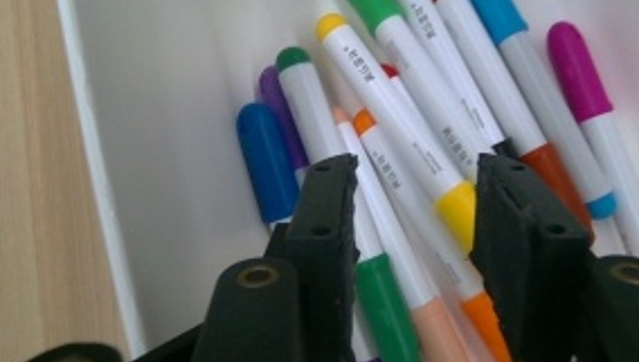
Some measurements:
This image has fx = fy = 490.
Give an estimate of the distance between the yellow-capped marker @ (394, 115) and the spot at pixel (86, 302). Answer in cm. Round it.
15
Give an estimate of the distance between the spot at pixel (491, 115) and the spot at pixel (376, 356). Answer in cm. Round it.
11
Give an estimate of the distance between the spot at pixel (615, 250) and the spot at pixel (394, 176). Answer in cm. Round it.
11
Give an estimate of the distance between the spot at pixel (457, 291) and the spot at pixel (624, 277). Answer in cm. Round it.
14
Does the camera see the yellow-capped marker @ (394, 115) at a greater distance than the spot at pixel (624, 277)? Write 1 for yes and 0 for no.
1
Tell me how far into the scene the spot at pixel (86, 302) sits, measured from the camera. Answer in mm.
217
